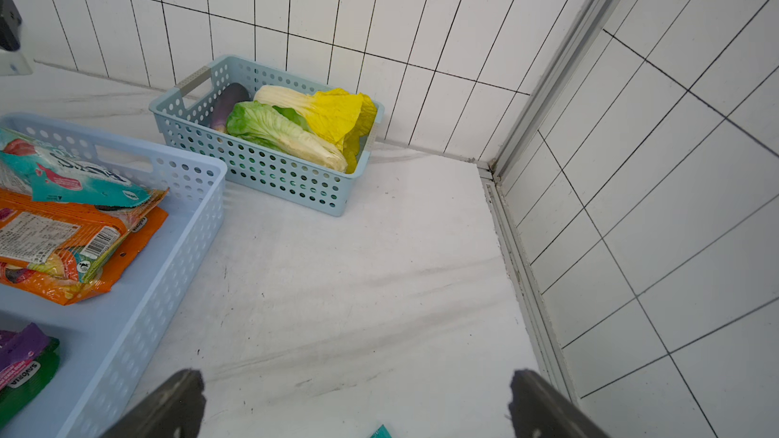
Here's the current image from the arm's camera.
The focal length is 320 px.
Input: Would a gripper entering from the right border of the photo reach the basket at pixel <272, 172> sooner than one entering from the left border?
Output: no
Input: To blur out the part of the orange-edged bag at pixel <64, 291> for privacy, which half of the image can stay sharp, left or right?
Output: right
